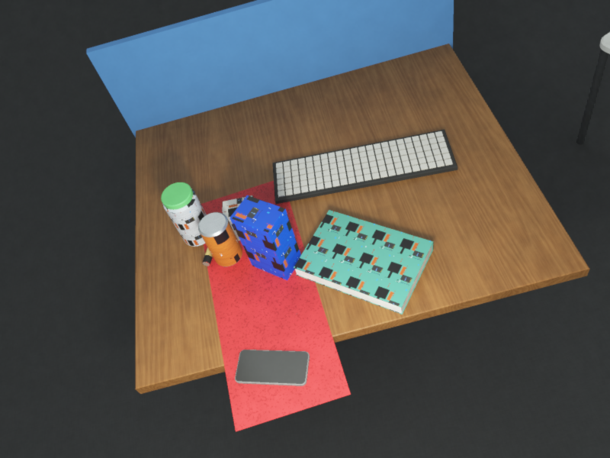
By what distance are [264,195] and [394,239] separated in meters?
0.357

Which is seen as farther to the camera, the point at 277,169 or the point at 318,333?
the point at 277,169

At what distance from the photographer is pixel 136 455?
1.783 meters

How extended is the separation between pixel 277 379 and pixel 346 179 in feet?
1.665

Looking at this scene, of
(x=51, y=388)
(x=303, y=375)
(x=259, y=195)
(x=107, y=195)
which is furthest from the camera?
(x=107, y=195)

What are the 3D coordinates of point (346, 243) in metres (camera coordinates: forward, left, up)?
(1.214, -0.089, -0.030)

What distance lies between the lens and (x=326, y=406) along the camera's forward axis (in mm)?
1763

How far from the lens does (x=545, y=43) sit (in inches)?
102.05

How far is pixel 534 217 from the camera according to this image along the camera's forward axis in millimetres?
1199

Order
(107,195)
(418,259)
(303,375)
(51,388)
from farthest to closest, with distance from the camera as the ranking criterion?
(107,195)
(51,388)
(418,259)
(303,375)

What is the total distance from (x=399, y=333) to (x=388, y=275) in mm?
774

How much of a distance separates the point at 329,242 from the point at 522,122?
57.61 inches

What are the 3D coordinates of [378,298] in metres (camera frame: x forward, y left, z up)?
(1.118, -0.146, -0.138)

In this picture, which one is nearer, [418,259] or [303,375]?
[303,375]

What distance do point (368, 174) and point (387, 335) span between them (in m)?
0.727

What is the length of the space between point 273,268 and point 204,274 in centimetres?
17.2

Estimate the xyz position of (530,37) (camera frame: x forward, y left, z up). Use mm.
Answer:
(2634, -1051, 891)

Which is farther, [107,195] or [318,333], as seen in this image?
[107,195]

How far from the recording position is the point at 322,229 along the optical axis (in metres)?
1.249

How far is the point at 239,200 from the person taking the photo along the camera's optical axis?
128.6 centimetres

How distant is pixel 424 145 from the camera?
4.468 feet

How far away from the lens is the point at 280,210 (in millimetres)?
1110

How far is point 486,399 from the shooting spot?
1685mm
